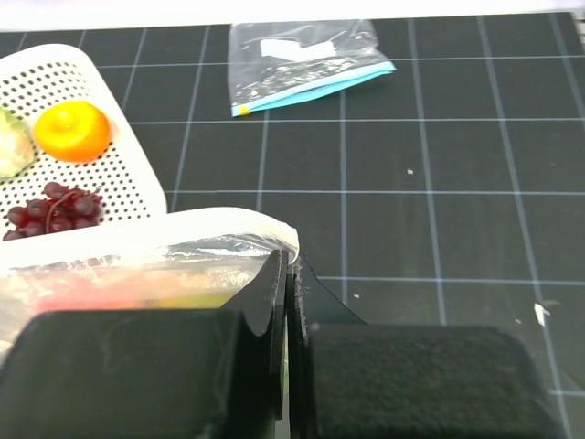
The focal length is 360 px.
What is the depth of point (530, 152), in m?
0.45
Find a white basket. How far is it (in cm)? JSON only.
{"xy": [41, 77], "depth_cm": 46.9}
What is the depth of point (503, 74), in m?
0.50
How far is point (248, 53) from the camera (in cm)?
51.3
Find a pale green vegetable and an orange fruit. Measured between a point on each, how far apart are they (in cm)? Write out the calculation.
Pale green vegetable: at (16, 153), depth ≈ 43.9 cm
Orange fruit: at (71, 132), depth ≈ 43.5 cm
Offset in the image plane ≈ 7.5 cm
Depth offset = 43.9 - 43.5 = 0.4 cm
Straight-line distance = √(offset in the image plane² + depth offset²) = √(7.5² + 0.4²) = 7.5 cm
